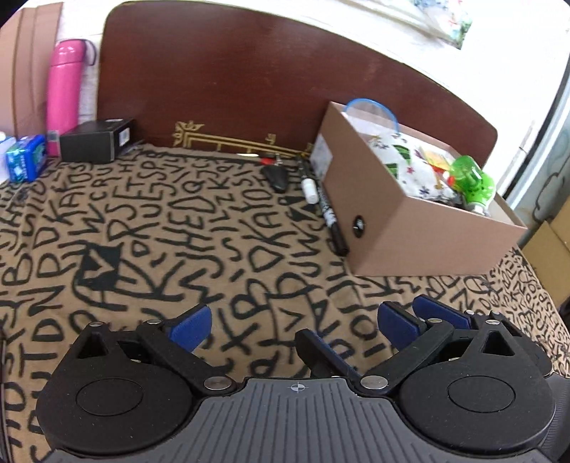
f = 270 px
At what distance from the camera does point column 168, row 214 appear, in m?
roughly 0.269 m
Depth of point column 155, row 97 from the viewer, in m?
roughly 0.336 m
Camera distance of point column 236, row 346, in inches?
roughly 7.5 in
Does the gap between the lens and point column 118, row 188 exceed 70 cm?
nope
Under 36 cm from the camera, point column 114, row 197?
yep
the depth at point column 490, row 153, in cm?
roughly 52.2 cm
